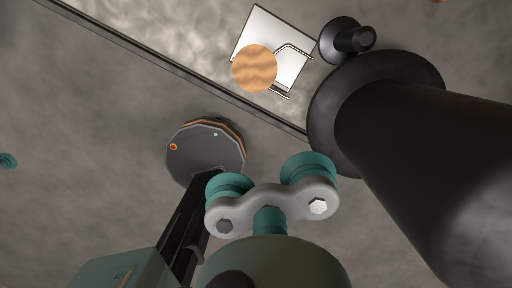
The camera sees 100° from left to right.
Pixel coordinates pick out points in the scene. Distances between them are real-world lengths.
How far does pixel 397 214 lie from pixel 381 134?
15.6cm

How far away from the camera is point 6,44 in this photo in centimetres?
147.7

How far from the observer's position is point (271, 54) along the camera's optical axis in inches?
23.14

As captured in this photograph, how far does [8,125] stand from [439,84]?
2.731 metres

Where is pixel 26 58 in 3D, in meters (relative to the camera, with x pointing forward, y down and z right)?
(1.509, -0.596, -1.600)

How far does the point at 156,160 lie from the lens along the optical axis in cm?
179.6

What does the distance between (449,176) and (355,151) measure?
9.82 inches

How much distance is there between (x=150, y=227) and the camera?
6.876 ft

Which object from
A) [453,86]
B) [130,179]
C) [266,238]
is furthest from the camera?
[130,179]

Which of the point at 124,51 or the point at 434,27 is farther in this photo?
the point at 124,51

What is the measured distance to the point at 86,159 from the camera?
5.961 feet

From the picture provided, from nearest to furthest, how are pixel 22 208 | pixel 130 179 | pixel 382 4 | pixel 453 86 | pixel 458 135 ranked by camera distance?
pixel 458 135
pixel 382 4
pixel 453 86
pixel 130 179
pixel 22 208

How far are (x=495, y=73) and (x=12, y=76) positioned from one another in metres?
2.676

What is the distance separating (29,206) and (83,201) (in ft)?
1.819

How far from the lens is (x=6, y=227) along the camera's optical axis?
2167 millimetres

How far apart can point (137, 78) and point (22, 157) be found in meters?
1.310

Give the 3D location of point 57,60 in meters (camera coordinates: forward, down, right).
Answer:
(1.506, -0.581, -1.382)

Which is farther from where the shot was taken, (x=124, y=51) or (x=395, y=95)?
(x=124, y=51)

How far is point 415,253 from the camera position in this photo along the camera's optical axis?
2104 millimetres

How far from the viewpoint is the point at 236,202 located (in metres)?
0.111

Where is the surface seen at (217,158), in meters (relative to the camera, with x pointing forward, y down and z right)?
(1.479, 0.099, -0.263)

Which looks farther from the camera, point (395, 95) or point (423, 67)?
point (423, 67)

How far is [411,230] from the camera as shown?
33.3 centimetres
